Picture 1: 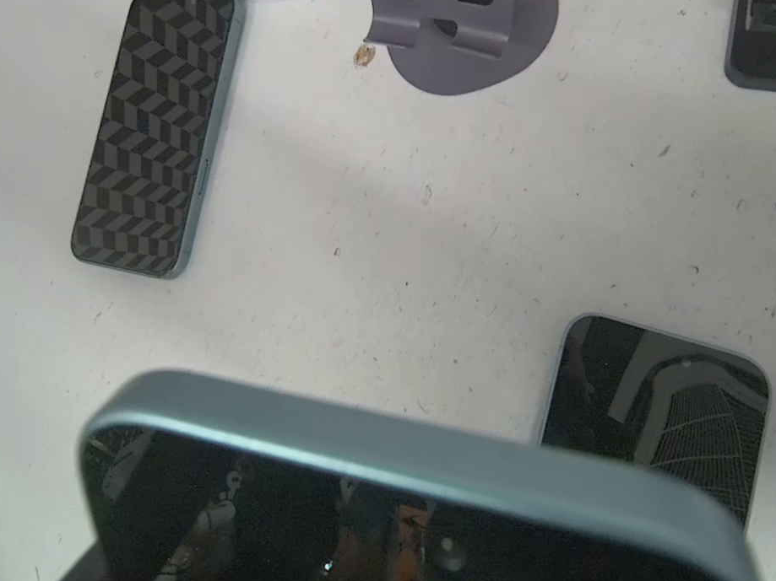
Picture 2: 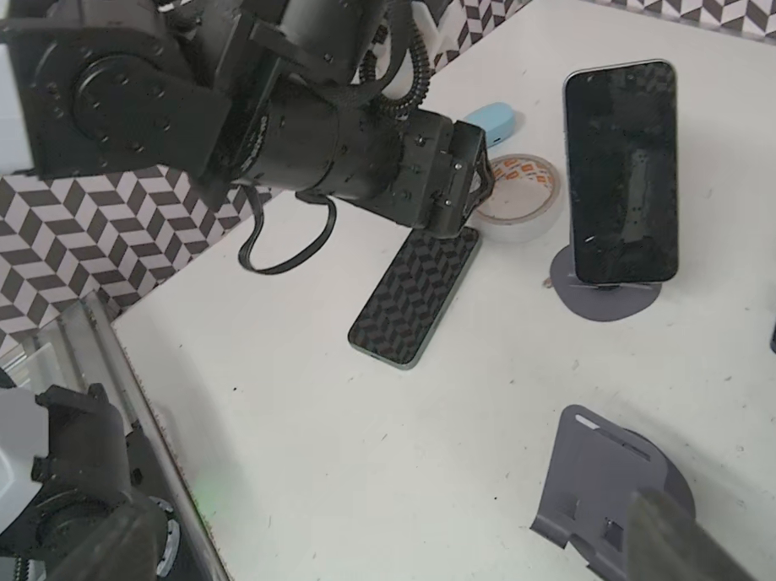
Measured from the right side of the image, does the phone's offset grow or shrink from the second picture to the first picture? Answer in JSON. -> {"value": "grow"}
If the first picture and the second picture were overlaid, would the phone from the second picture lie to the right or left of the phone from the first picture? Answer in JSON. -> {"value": "right"}
